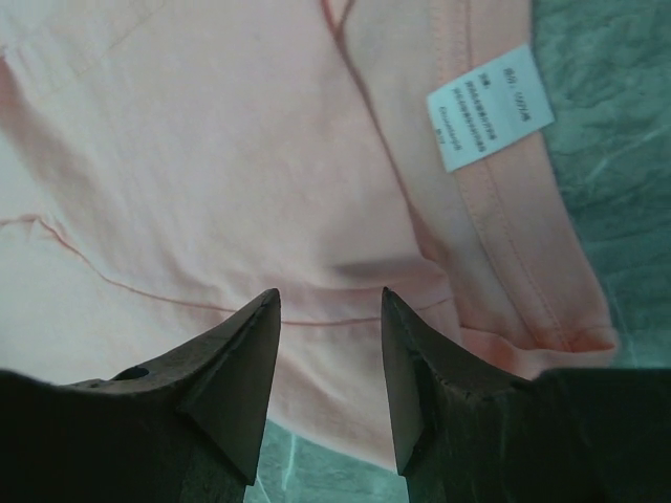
Query: Need to know if the point at x=192, y=242 is further from the camera than the point at x=470, y=60. Format: JSON
Result: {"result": true}
Query: What's the camera depth reading for the point at x=295, y=453, in millimeters? Format: JSON
Result: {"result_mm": 228}
Query: Work out how far the point at x=284, y=33 is from the camera's viewpoint. Answer in millimeters. Format: JSON
Result: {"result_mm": 145}
Query: distance from camera to the point at x=423, y=304, in millimeters? Format: JSON
Result: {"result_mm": 157}
Query: Compute the norm of the vector from the point at x=295, y=453 to the point at x=311, y=127. Answer in millimeters. Format: JSON
Result: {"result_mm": 176}
Query: Distance of the point at x=192, y=242 relative to the point at x=284, y=33, in millimeters? Format: JSON
Result: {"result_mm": 103}
Query: Measure the straight-line distance from the point at x=363, y=151 to the point at x=470, y=60. Answer in millimeters. Format: JSON
Result: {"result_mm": 46}
Query: Need depth of the point at x=311, y=127 from the camera. Answer in millimeters. Format: JSON
Result: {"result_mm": 155}
